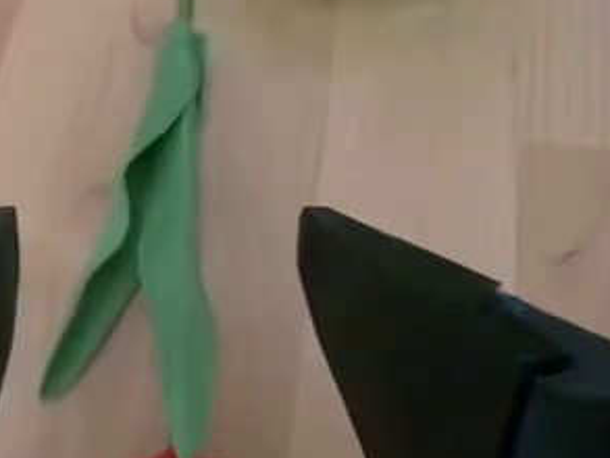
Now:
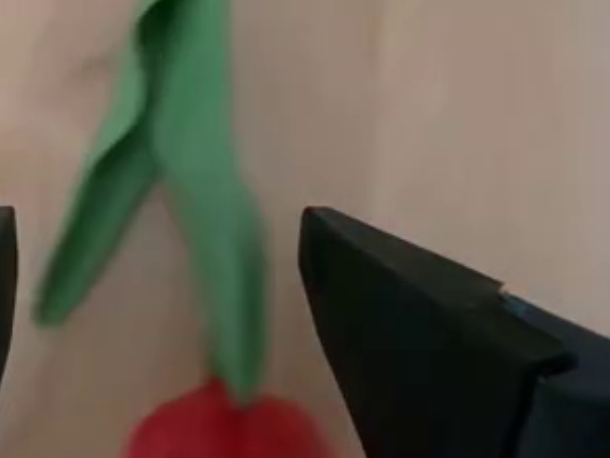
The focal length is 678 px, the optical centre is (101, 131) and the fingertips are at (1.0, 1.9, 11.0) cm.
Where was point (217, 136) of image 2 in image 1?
[186, 258]
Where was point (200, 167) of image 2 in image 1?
[172, 282]
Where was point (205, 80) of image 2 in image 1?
[178, 212]
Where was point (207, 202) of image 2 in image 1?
[174, 309]
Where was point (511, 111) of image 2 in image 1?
[424, 240]
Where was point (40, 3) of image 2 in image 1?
[57, 138]
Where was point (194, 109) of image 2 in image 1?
[170, 235]
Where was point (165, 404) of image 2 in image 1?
out of view
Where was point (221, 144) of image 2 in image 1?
[189, 265]
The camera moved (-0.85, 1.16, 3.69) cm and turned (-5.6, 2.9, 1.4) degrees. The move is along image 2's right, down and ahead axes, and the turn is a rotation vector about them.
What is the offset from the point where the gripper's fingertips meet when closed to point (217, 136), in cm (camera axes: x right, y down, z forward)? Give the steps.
In image 1: (186, 258)
Lens distortion: small
Corrected for the turn = (186, 258) rotated by (5.6, -2.9, -1.4) degrees = (153, 188)
Shift in x = 153 - 217 = -64 px
Pixels from centre = 153 - 101 = 52 px
Depth = (focal length * move right - pixels from centre * move ahead) / shift = (678 * (-0.85) - 52 * 3.69) / (-64) = (-576.3 - 191.88) / (-64) = -768.18 / (-64) = 12.0 cm
Right of the camera = (x - centre x) * depth / focal length = (217 - 101) * 12.0 / 678 = 2.1 cm
Down from the camera = (y - centre y) * depth / focal length = (136 - 131) * 12.0 / 678 = 0.1 cm
Offset = (right, down, depth) - fingertips = (2.1, 0.1, 12.0) - (1.0, 1.9, 11.0) = (1.1, -1.8, 1.0) cm
Between the fingers? no
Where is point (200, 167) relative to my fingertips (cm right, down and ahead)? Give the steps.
In image 1: (172, 282)
Lens distortion: small
Corrected for the turn = (172, 282) rotated by (5.6, -2.9, -1.4) degrees = (139, 212)
Shift in x = 139 - 200 = -61 px
Pixels from centre = 139 - 101 = 38 px
Depth = (focal length * move right - pixels from centre * move ahead) / shift = (678 * (-0.85) - 38 * 3.69) / (-61) = (-576.3 - 140.22) / (-61) = -716.52 / (-61) = 11.7 cm
Right of the camera = (x - centre x) * depth / focal length = (200 - 101) * 11.7 / 678 = 1.7 cm
Down from the camera = (y - centre y) * depth / focal length = (167 - 131) * 11.7 / 678 = 0.6 cm
Offset = (right, down, depth) - fingertips = (1.7, 0.6, 11.7) - (1.0, 1.9, 11.0) = (0.7, -1.3, 0.7) cm
Between the fingers? maybe
